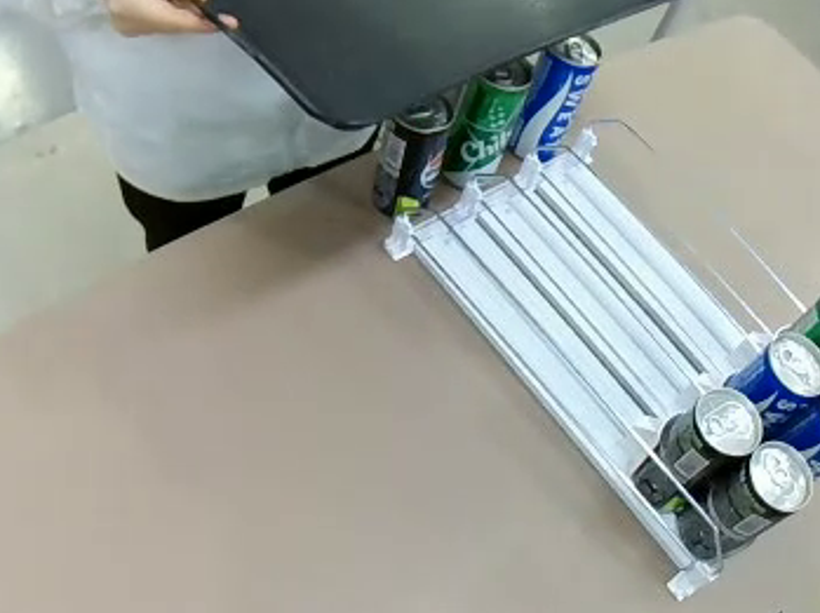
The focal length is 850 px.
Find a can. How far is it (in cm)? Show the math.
Location: (412, 144)
Endpoints: (381, 149), (443, 161)
Apparent size = √((443 - 381)² + (161 - 149)²) = 63 px
True size ≈ 5.1 cm
Depth = focal length × true size / apparent size = 850 × 5.1 / 63 = 68.8 cm
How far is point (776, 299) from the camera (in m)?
0.800
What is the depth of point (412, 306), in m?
0.689
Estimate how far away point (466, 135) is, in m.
0.698
